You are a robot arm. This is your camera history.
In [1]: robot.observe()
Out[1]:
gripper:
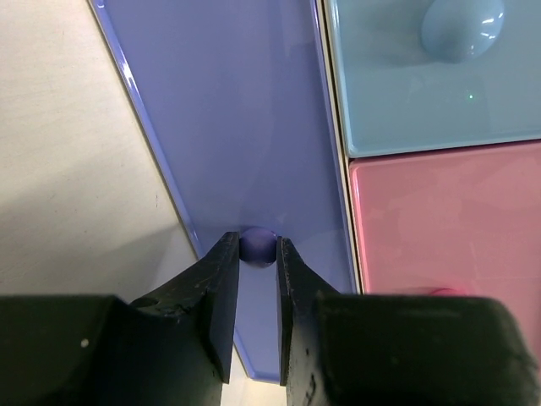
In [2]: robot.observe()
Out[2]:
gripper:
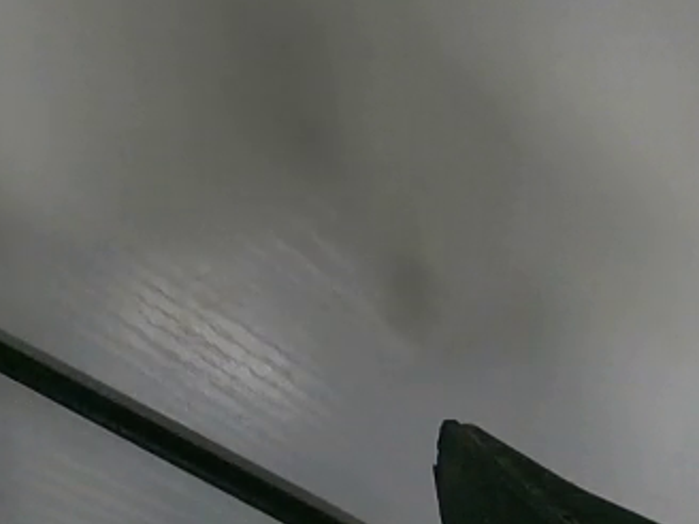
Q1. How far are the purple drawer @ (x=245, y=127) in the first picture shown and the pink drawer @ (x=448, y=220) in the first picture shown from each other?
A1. 3.4 in

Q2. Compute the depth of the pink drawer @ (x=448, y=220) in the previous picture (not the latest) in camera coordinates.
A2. 5.0 in or so.

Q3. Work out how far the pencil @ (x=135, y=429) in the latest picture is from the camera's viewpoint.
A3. Looks like 6.4 in.

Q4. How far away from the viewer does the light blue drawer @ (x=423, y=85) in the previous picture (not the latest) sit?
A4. Approximately 4.1 in.

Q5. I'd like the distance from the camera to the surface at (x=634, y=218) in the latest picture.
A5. Roughly 6.7 in from the viewpoint.

